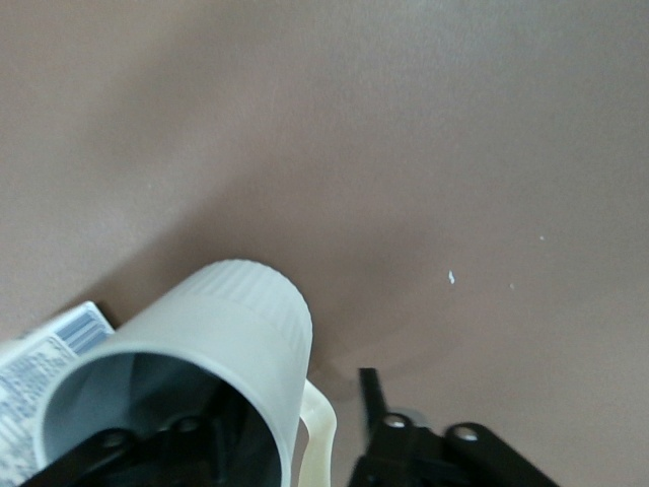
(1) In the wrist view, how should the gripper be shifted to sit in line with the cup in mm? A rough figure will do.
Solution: 22 left / 35 up
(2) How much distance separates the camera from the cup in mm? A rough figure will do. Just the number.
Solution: 136
